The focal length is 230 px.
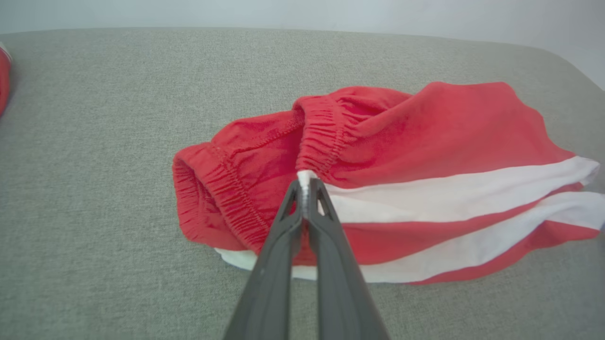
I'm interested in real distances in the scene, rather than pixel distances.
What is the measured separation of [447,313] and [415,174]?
9.6 centimetres

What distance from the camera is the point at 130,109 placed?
0.640 ft

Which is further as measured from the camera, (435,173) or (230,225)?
(435,173)

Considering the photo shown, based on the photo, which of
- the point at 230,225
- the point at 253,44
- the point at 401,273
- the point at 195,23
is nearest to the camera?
the point at 230,225

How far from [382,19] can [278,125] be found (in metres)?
0.48

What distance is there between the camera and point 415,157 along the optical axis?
155mm

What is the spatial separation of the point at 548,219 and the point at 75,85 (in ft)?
1.39

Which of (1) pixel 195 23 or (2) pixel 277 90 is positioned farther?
(1) pixel 195 23

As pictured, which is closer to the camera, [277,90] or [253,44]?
[277,90]

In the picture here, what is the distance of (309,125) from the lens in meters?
0.13

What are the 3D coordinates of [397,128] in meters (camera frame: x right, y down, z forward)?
(0.063, -0.036, 0.153)

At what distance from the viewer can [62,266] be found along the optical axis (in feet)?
0.43

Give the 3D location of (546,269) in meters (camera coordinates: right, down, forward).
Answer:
(0.197, 0.072, 0.175)

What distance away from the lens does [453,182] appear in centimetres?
16.4

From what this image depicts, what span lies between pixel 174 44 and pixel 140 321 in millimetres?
280

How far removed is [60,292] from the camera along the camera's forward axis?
0.413 feet

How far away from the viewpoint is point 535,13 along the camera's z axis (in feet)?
1.62

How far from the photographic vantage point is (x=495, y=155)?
6.97 inches

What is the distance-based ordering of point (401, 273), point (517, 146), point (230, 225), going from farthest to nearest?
point (517, 146), point (401, 273), point (230, 225)

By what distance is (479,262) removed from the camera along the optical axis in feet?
0.53

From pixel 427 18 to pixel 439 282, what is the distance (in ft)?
1.84

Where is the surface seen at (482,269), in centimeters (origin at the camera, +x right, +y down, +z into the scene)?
(13.0, 6.5, 16.3)

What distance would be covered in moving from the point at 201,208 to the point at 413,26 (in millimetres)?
588
